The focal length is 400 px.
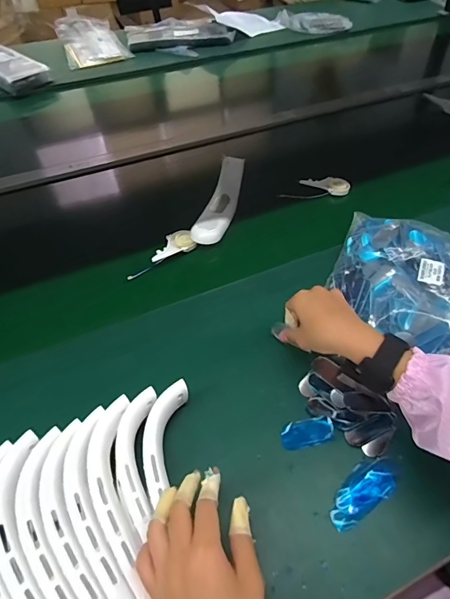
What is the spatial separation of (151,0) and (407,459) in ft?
5.322

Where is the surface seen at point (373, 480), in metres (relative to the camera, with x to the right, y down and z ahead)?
(0.154, 0.182, 0.417)

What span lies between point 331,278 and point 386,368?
0.183 meters

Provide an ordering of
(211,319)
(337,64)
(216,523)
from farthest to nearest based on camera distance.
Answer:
1. (337,64)
2. (211,319)
3. (216,523)

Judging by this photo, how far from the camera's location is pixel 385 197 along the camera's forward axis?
70.7 cm

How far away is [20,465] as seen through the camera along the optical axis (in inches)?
16.38

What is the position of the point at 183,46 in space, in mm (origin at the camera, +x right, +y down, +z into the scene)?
(-117, -735, 1094)

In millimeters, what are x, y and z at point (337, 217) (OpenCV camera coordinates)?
(213, -156, 719)

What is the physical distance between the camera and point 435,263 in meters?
0.513

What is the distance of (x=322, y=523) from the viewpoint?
40.1cm

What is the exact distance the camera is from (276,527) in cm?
40.3

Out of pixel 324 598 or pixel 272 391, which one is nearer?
pixel 324 598

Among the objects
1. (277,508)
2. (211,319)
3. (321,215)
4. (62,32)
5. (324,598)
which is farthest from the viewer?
(62,32)

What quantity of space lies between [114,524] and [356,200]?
60.9 centimetres

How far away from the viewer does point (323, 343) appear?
0.428 metres

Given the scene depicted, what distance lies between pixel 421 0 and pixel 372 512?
1718mm

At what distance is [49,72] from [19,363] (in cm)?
82.4

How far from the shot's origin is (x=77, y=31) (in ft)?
3.822

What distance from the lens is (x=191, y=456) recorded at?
0.445m

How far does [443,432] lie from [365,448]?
10.3cm

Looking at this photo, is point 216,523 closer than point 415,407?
Yes

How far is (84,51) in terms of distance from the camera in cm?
112.7

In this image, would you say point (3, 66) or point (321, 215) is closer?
point (321, 215)
